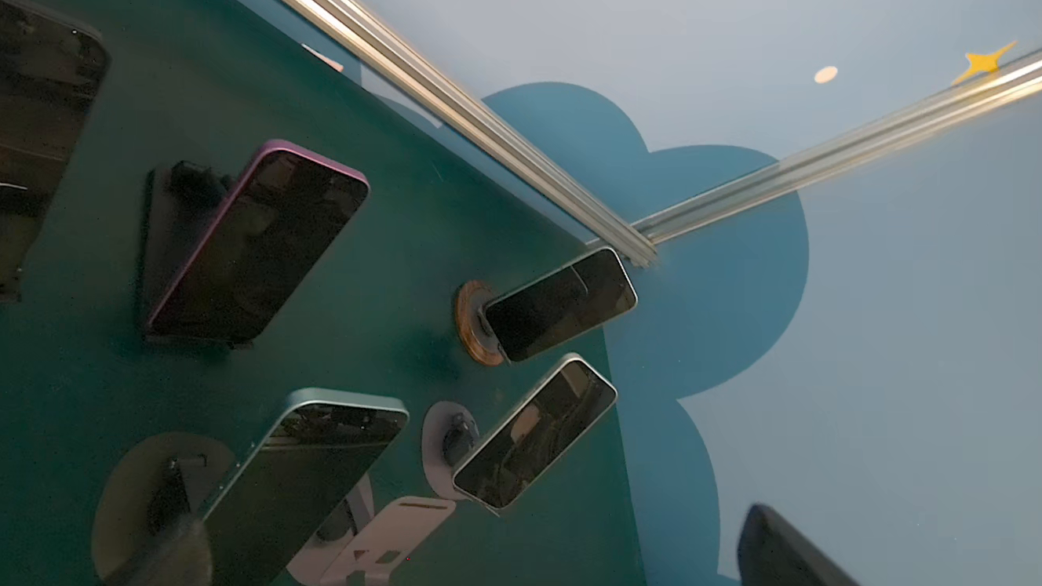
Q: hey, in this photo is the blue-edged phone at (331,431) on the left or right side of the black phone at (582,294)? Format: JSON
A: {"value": "left"}
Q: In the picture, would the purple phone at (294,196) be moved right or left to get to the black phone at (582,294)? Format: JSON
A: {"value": "right"}
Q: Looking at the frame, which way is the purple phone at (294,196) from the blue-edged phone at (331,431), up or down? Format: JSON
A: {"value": "up"}
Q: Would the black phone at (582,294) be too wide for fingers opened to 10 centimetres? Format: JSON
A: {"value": false}
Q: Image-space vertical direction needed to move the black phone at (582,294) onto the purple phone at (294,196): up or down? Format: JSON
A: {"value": "up"}
